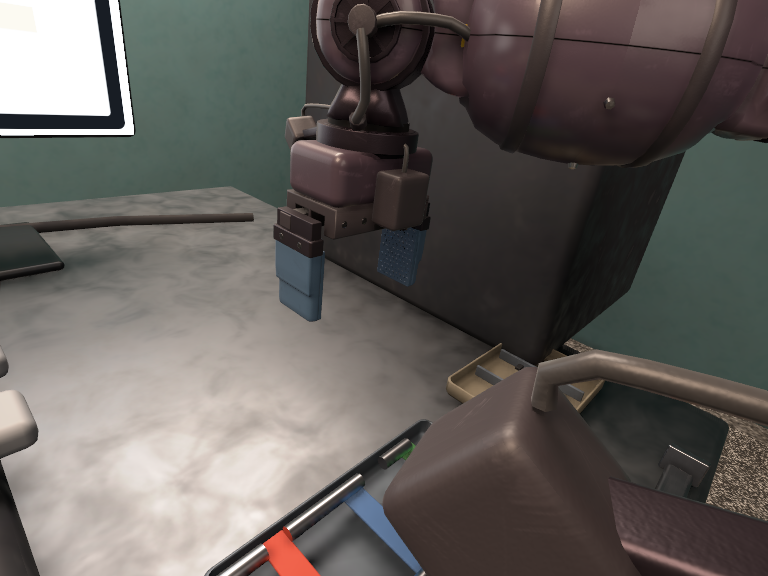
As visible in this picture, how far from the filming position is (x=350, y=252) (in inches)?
30.58

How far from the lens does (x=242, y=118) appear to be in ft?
8.003

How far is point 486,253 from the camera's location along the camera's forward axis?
586 mm

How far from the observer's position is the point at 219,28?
2.178 meters

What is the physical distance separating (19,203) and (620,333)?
2.757m

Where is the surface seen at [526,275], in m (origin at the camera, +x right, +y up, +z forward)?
(0.180, 0.016, 0.554)

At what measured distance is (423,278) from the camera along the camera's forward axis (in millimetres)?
674

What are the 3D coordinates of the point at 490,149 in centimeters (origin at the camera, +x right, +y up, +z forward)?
(13.2, 17.2, 54.6)

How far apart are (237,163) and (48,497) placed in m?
2.411

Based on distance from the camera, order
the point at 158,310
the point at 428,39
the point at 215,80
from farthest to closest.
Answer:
the point at 215,80 > the point at 158,310 > the point at 428,39

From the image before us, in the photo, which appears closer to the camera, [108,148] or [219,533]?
[219,533]

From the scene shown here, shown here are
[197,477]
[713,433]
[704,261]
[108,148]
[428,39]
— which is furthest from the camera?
[108,148]

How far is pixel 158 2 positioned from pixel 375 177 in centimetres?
228.6

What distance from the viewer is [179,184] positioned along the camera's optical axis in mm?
2328

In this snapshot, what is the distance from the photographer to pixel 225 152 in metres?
2.443

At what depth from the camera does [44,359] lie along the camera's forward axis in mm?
494

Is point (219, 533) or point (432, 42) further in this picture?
point (219, 533)

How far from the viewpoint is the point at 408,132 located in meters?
0.292

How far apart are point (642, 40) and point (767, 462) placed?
2061 millimetres

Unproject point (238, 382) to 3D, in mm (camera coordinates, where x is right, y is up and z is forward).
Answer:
(-165, -107, 498)

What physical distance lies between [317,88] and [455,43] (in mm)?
543

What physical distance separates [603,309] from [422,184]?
585 mm

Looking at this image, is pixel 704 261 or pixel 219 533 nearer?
pixel 219 533
